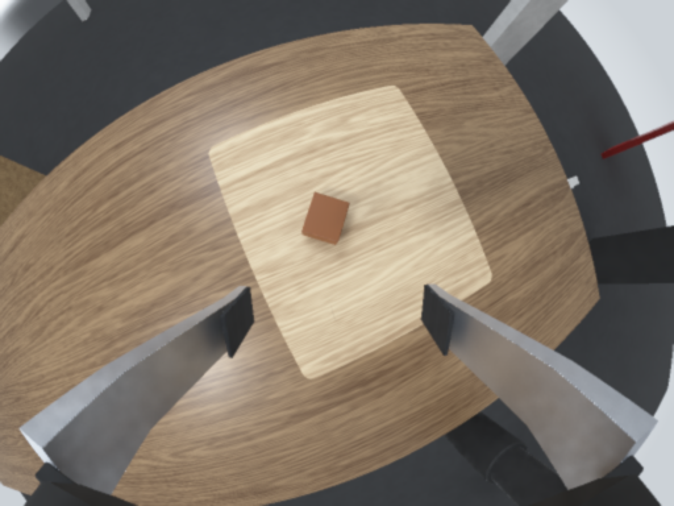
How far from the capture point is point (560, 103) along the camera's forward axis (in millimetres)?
1415

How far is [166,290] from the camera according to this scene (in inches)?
10.74

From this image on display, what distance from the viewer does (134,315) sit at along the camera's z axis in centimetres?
26.5

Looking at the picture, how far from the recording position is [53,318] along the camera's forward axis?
0.242 metres

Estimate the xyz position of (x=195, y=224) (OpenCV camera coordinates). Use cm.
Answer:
(-16.4, -3.3, 28.3)

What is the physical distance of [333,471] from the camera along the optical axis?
0.276 metres

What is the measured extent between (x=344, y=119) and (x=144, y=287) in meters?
0.325

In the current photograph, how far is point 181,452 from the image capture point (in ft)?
0.834

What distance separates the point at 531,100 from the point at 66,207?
7.653ft

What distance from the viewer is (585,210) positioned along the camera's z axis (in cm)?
134.4

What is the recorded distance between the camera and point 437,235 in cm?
31.4

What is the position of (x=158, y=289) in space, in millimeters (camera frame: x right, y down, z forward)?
(-212, 43, 272)

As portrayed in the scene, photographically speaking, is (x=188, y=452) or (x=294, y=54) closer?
(x=188, y=452)

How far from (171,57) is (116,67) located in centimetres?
47.2

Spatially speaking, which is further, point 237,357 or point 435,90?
point 435,90

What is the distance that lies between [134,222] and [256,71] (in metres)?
0.257

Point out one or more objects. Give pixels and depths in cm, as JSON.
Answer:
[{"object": "block", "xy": [325, 218], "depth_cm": 27.0}]

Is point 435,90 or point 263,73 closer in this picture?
point 263,73
